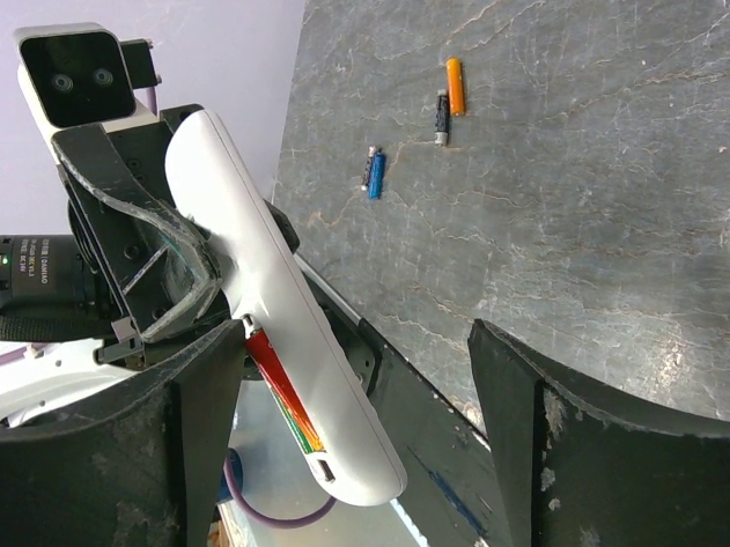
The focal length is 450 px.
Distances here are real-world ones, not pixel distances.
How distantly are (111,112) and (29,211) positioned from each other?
452 mm

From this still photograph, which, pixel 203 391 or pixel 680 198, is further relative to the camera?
pixel 680 198

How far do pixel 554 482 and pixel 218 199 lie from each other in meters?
0.12

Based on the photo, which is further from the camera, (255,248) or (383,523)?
(383,523)

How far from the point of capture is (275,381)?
14.6 cm

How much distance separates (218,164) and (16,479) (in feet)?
0.36

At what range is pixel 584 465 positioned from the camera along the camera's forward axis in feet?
0.24

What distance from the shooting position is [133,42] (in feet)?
0.74

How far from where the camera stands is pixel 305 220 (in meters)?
0.57

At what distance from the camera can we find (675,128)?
8.76 inches

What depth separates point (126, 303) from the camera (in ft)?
0.63

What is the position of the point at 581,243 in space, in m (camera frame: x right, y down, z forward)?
(0.126, -0.018, 0.264)

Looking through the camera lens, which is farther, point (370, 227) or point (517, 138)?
point (370, 227)

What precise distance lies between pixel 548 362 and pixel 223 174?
10.8cm

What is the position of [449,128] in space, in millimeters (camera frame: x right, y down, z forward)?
(66, -113, 354)

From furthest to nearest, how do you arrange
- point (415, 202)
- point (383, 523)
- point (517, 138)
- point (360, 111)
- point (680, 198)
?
point (360, 111), point (383, 523), point (415, 202), point (517, 138), point (680, 198)

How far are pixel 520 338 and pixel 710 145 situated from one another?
149 millimetres

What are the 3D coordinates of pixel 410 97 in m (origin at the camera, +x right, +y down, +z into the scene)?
(0.039, -0.154, 0.396)

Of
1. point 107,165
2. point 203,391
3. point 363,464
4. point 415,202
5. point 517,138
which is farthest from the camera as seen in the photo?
point 415,202

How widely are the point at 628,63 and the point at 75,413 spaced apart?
28.7 centimetres

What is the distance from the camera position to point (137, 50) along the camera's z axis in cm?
22.8

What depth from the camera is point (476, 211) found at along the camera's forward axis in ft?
1.09

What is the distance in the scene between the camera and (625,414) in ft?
0.24
